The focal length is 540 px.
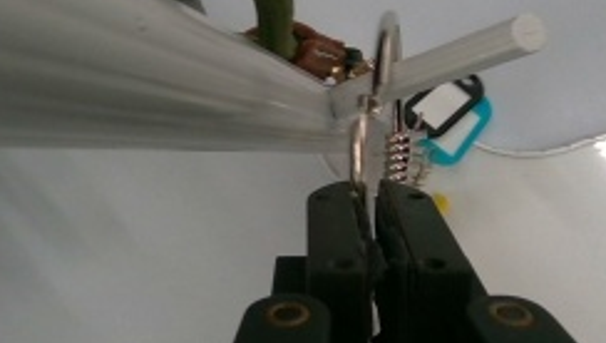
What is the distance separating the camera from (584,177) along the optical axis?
0.766ft

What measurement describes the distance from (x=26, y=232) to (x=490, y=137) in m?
0.275

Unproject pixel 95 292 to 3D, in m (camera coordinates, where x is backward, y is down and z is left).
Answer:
(-0.319, 0.071, 0.122)

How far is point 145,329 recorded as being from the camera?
30.9 cm

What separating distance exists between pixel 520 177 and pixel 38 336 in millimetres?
295

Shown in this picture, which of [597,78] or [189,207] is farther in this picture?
[189,207]

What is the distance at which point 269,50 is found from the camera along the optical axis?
0.371ft

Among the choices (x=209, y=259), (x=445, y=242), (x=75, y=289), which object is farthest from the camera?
(x=75, y=289)

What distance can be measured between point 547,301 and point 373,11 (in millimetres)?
158

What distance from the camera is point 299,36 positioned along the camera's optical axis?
0.394 feet

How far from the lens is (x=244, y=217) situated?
0.289m

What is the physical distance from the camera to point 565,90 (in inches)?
9.44

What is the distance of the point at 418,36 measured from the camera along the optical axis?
0.260 metres

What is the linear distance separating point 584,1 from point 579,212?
0.306 ft

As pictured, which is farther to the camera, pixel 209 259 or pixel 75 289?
pixel 75 289

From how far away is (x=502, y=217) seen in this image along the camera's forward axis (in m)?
0.242

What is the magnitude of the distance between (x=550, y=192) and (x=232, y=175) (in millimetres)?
157

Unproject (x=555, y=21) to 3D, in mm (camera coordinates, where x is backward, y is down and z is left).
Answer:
(-241, -67, -113)

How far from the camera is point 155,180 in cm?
30.5

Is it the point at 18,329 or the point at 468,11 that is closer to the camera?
the point at 468,11

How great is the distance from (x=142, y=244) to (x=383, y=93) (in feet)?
0.795

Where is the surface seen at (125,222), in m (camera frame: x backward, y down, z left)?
(-0.311, 0.029, 0.101)

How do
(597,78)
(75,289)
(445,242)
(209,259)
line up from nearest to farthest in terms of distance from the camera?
(445,242) < (597,78) < (209,259) < (75,289)
